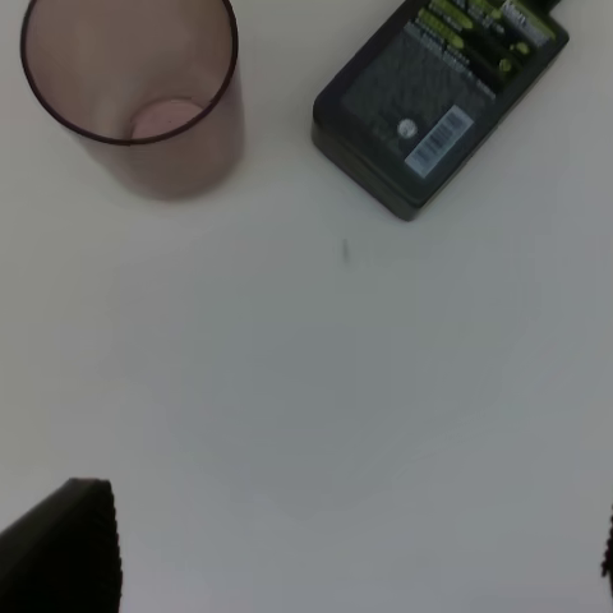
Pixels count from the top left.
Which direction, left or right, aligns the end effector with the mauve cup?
Left.

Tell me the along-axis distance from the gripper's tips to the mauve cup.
235 mm.

